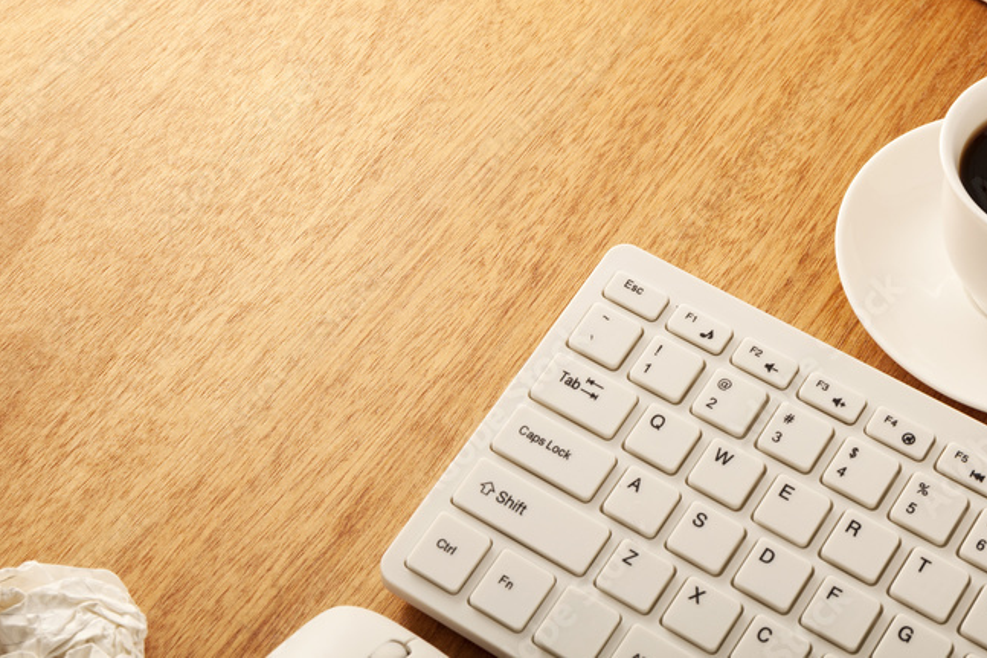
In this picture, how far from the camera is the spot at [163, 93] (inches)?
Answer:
Its depth is about 24.0 inches.
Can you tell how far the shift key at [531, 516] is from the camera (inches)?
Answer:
I'd say 20.3 inches.
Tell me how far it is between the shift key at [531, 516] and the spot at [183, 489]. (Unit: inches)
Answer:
Best guess: 3.6 inches.
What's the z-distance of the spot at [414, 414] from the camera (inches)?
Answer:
The depth is 21.6 inches.
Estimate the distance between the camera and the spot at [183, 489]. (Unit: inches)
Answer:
The camera is 21.3 inches from the spot at [183, 489].
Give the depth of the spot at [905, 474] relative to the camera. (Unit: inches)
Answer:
About 20.2 inches from the camera.
